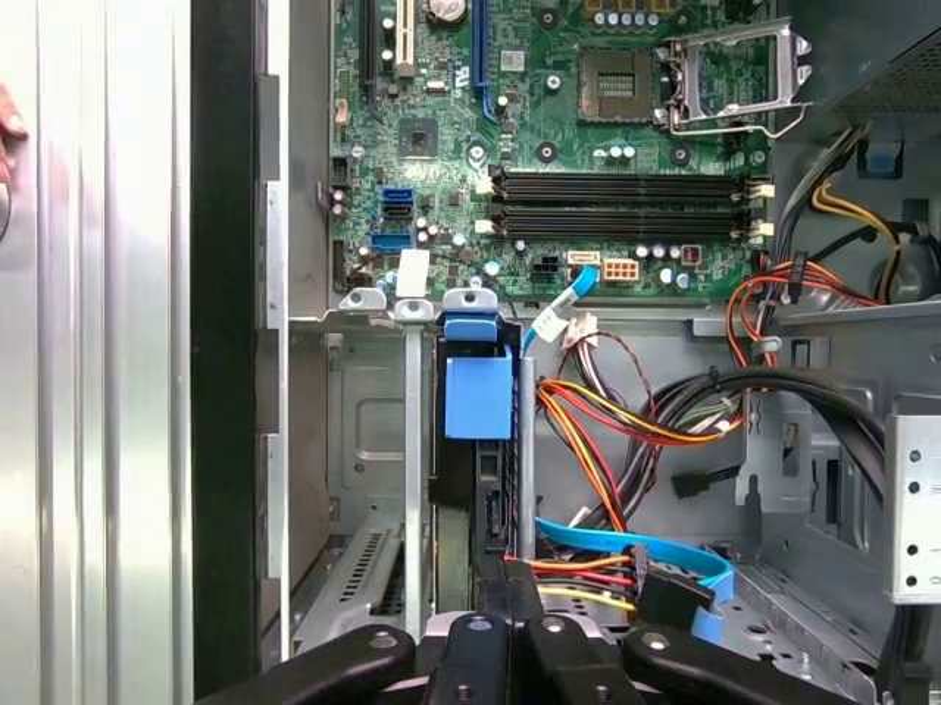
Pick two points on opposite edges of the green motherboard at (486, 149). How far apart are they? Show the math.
Real span: about 24.7 cm
Endpoints: (333, 149), (766, 149)
Span in the image = 766 - 333 = 433 px
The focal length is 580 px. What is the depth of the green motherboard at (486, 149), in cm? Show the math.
Depth = focal length * real span / span in the image = 580 * 24.7 / 433 = 33.1 cm
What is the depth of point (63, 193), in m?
0.34
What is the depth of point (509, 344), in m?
0.20
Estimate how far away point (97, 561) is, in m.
0.35
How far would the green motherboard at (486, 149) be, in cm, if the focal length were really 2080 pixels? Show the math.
Depth = focal length * real span / span in the image = 2080 * 24.7 / 433 = 118.7 cm
